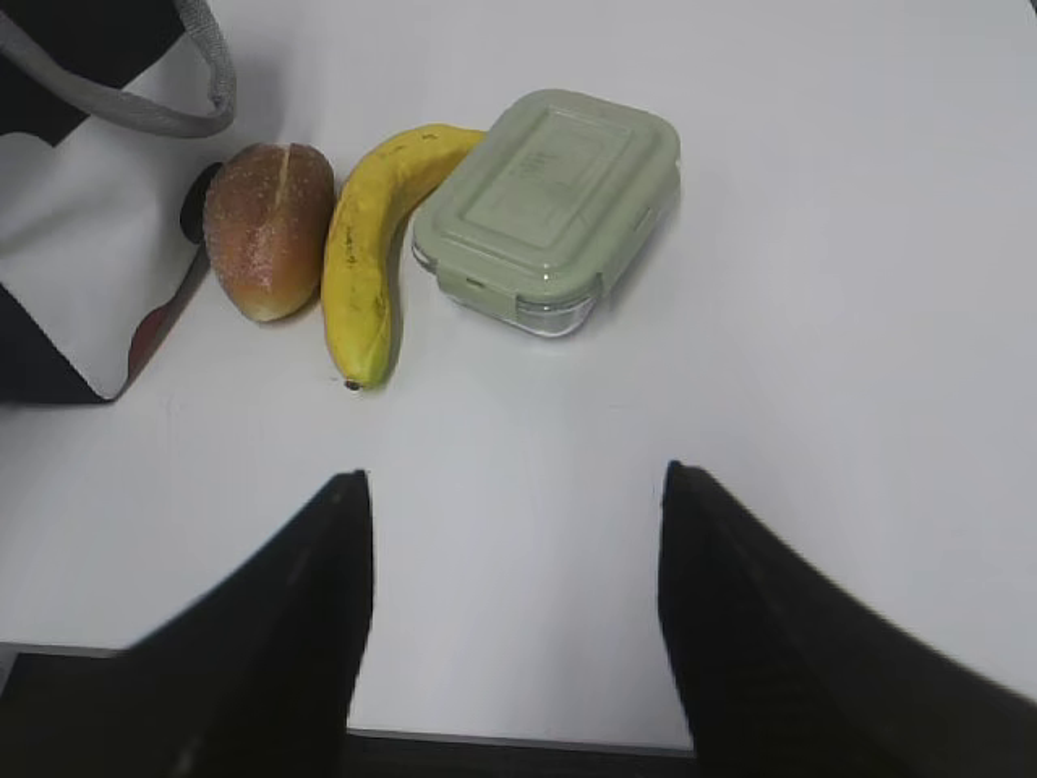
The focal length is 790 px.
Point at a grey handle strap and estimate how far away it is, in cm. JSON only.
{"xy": [123, 109], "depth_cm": 36.6}
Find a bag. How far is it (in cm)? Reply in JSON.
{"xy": [99, 161], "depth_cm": 38.6}
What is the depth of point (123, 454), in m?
0.404
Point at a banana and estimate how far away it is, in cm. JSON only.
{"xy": [412, 162], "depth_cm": 46.4}
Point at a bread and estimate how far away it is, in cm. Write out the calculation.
Position in the image: (271, 195)
Edge pixels: (269, 145), (269, 320)
Apparent span = 320 - 145 = 175 px
Actual span ~ 9.7 cm
Depth = focal length * actual span / apparent span = 790 * 9.7 / 175 = 43.8 cm
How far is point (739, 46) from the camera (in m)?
0.552
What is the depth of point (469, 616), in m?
0.340
